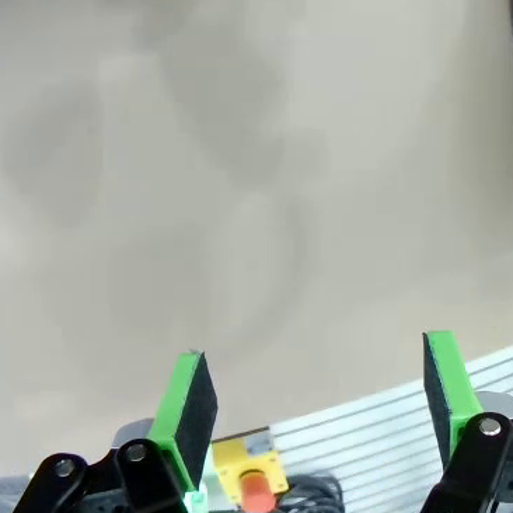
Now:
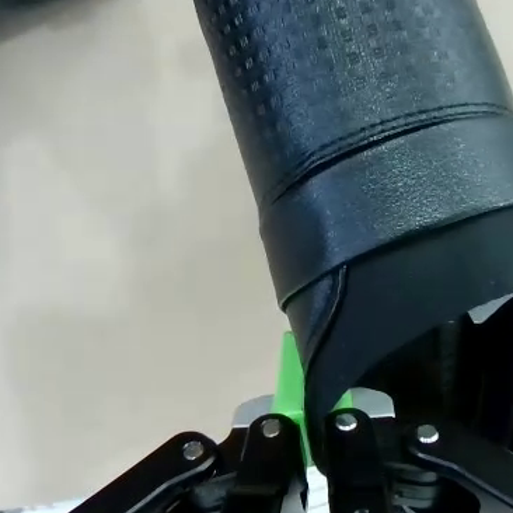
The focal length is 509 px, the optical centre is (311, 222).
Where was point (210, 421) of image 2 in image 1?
[294, 373]
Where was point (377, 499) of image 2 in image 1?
on the gripper
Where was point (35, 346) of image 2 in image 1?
[113, 295]
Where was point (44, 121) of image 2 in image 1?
[162, 39]
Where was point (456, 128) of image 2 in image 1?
moved
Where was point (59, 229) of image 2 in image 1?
[164, 164]
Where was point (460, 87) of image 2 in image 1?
moved
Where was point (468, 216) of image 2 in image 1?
moved
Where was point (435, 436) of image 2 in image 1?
on the gripper
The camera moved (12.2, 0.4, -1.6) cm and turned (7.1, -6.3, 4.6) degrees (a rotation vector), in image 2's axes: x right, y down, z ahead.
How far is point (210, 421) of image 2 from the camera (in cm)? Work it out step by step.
Same point in image 1: (294, 373)
Lens distortion: too large to triangulate
Estimated depth ≈ 38.8 cm
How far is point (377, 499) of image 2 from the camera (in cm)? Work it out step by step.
Same point in image 1: it moves with the camera, so can't triangulate
Estimated depth ≈ 8.0 cm
